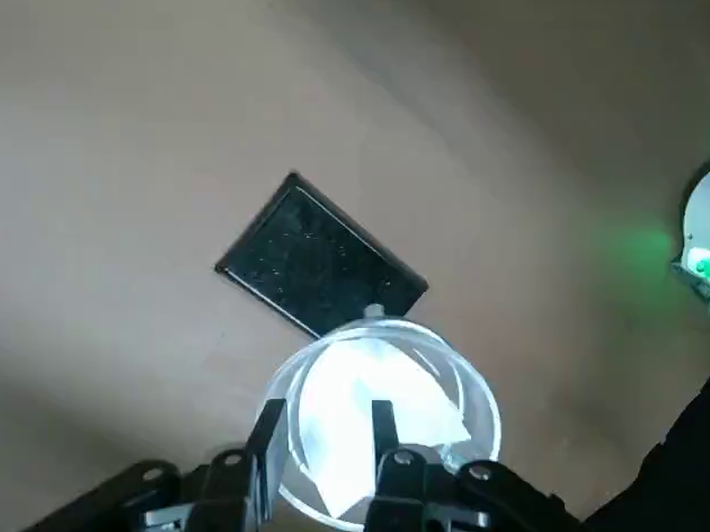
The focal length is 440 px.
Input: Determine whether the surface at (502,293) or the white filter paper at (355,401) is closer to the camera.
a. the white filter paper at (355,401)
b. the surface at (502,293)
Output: a. the white filter paper at (355,401)
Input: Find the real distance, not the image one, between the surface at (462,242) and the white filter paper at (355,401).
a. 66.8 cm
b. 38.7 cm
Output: b. 38.7 cm
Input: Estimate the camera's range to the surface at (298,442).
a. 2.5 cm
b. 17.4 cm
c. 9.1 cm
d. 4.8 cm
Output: b. 17.4 cm
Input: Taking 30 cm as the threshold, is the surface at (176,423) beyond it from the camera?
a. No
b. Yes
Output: b. Yes
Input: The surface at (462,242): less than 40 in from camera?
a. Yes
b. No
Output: a. Yes
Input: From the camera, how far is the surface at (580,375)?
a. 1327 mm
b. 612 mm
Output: b. 612 mm
